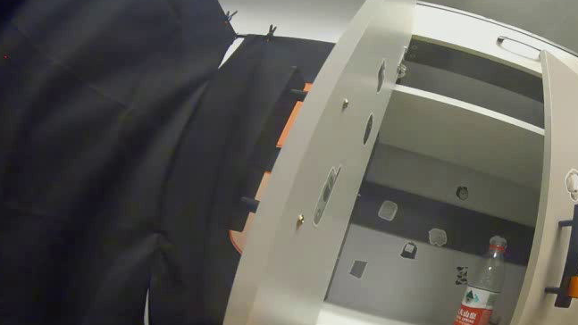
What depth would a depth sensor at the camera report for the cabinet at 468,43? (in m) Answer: ~0.465 m
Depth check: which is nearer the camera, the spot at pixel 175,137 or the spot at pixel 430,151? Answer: the spot at pixel 430,151
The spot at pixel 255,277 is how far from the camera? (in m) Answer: ~0.133 m
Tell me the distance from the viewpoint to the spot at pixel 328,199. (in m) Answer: ~0.234 m
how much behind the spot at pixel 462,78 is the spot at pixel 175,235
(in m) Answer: ~0.258 m
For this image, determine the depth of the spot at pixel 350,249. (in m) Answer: ~0.606 m
